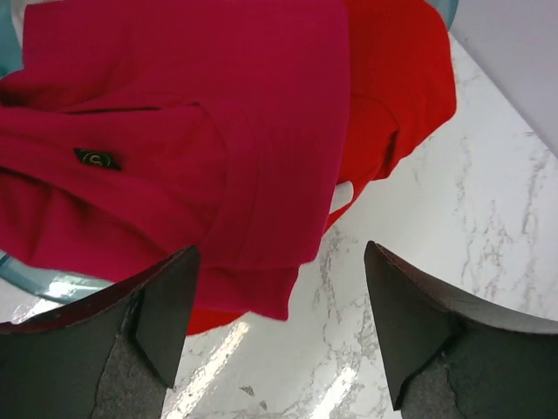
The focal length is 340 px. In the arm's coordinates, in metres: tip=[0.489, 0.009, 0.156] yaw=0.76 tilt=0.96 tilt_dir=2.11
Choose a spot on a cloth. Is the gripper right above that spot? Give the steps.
Cloth: at (215, 99)
Where the gripper would land: (263, 249)
Gap right in the picture ≈ -0.023 m
Gap up in the picture ≈ 0.084 m
Picture right, in the arm's axes = (cos(yaw), sin(yaw)) = (cos(0.76), sin(0.76)) = (0.725, 0.689)
Picture up, in the arm's axes = (-sin(yaw), cos(yaw)) = (-0.689, 0.725)
Move = gap right × picture right + gap up × picture up = -0.023 × (0.725, 0.689) + 0.084 × (-0.689, 0.725) = (-0.075, 0.045) m
New position = tip + move = (0.489, 0.009) + (-0.075, 0.045) = (0.414, 0.054) m
Length of the move = √((-0.075)² + 0.045²) = 0.087 m
Lined up (within 0.02 m)? 0.087 ≥ 0.02, so no
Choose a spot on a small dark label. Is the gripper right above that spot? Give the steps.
Small dark label: at (91, 157)
Where the gripper would land: (263, 249)
Gap right in the picture ≈ -0.086 m
Gap up in the picture ≈ 0.047 m
Picture right, in the arm's axes = (cos(yaw), sin(yaw)) = (cos(0.76), sin(0.76)) = (0.725, 0.689)
Picture up, in the arm's axes = (-sin(yaw), cos(yaw)) = (-0.689, 0.725)
Move = gap right × picture right + gap up × picture up = -0.086 × (0.725, 0.689) + 0.047 × (-0.689, 0.725) = (-0.095, -0.025) m
New position = tip + move = (0.489, 0.009) + (-0.095, -0.025) = (0.394, -0.016) m
Length of the move = √((-0.095)² + (-0.025)²) = 0.098 m
Lined up (within 0.02 m)? 0.098 ≥ 0.02, so no
